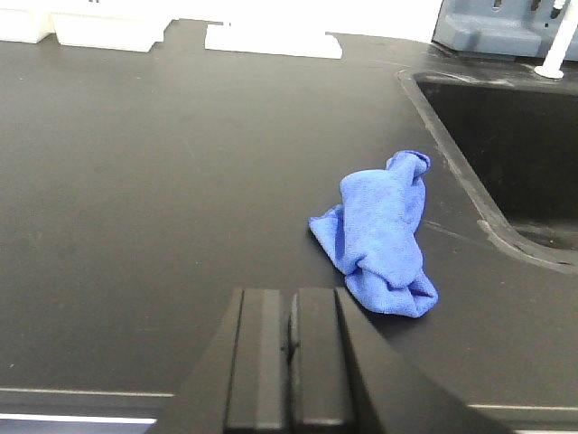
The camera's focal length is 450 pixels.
Input: Does the gap between the lens and the sink at column 506, row 136 exceed 900 mm? True or false?
Output: false
Input: Let me know the depth of the surface at column 552, row 274. No need to be exact.
Output: Its depth is about 343 mm.
Input: Which is nearer to us in this shot, the blue cloth at column 384, row 231 or the surface at column 4, row 42?
Output: It's the blue cloth at column 384, row 231.
